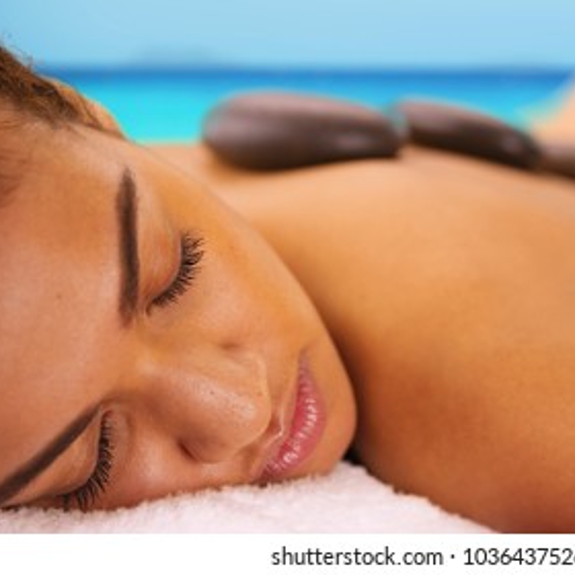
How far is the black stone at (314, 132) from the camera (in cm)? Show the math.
Endpoints: (203, 131), (398, 132)
Real span ≈ 12.9 cm
Span in the image = √((398 - 203)² + (132 - 131)²) = 195 px
Focal length ≈ 1060 px
Distance from the camera = focal length · real span / span in the image = 1060 · 12.9 / 195 = 70.1 cm
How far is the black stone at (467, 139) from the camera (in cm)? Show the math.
Endpoints: (397, 116), (539, 149)
Real span ≈ 11.1 cm
Span in the image = √((539 - 397)² + (149 - 116)²) = 146 px
Distance from the camera = focal length · real span / span in the image = 1060 · 11.1 / 146 = 80.6 cm
